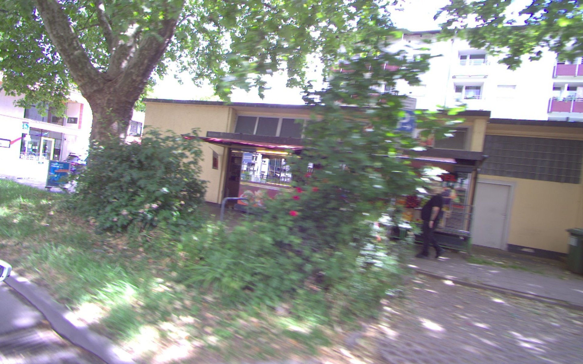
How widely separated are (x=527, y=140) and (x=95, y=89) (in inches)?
475

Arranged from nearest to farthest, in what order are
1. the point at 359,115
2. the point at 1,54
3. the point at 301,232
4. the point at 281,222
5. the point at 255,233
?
the point at 359,115
the point at 281,222
the point at 301,232
the point at 255,233
the point at 1,54

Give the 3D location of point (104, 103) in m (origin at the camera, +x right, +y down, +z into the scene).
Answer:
(-4.39, -1.95, 6.99)

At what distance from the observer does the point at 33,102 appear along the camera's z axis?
13563 millimetres

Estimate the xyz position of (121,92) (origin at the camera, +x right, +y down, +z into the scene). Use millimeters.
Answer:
(-4032, -2198, 7043)

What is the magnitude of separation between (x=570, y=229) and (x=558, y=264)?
4.21 ft

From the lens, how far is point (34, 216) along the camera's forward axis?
5642 mm

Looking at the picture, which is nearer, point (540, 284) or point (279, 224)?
point (279, 224)

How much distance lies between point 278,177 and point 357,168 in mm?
13486

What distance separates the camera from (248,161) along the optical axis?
1126 centimetres

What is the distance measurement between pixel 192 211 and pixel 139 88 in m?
3.16

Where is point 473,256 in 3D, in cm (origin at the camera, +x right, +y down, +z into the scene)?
(450, 160, 748)

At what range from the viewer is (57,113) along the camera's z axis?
13276mm

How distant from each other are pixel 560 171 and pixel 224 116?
11553 mm

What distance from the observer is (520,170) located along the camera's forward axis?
9.32m

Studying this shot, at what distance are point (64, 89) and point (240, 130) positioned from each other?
826 cm

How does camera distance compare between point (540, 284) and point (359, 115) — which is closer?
point (359, 115)

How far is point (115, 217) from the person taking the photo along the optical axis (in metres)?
5.56

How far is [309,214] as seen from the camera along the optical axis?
4.46 metres

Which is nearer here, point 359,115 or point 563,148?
point 359,115

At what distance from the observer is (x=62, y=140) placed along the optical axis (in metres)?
34.5

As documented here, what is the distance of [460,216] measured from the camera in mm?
8225

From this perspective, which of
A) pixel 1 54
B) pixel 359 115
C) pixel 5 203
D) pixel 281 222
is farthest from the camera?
pixel 1 54
